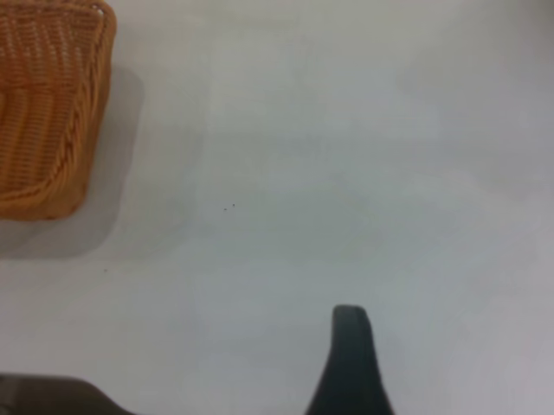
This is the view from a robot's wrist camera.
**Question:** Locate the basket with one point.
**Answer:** 48,104

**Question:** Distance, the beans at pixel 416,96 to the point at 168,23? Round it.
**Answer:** I can't find the beans in this picture.

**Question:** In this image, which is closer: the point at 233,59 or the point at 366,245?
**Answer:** The point at 366,245

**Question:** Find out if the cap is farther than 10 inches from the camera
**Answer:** I can't spot any cap.

